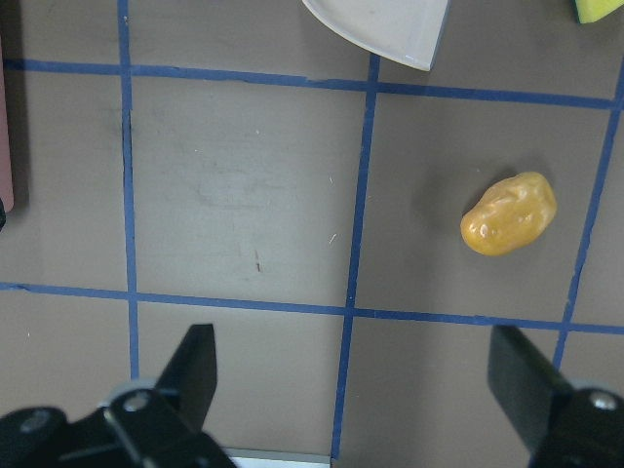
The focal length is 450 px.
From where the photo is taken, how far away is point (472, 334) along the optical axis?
49.3 cm

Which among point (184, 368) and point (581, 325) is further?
point (581, 325)

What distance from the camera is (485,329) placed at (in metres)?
0.49

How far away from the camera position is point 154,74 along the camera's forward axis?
17.22 inches

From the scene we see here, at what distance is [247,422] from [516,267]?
13.45 inches

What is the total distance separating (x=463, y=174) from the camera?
1.523ft

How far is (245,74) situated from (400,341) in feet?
1.06

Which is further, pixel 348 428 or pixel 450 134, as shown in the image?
pixel 348 428

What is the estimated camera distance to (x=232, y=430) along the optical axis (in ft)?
1.67

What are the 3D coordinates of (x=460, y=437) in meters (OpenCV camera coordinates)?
(0.165, 0.234, 0.515)

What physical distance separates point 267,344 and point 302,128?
23.4 cm

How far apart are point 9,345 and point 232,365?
0.25 m

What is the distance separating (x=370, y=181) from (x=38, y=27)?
35.3cm

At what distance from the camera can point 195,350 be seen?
0.13m

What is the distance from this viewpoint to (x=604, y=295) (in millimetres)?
490

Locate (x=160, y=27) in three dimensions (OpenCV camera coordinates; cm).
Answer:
(-14.9, -19.6, 42.9)

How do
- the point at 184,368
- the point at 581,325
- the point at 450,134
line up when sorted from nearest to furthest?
the point at 184,368 → the point at 450,134 → the point at 581,325

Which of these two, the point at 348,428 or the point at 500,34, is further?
the point at 348,428

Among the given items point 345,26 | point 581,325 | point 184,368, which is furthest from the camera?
point 581,325

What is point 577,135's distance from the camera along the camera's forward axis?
0.46m

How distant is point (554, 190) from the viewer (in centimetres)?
47.0

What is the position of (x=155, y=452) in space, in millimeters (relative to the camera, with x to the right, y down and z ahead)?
(-30, 41, 83)

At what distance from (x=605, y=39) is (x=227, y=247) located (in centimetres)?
43.2
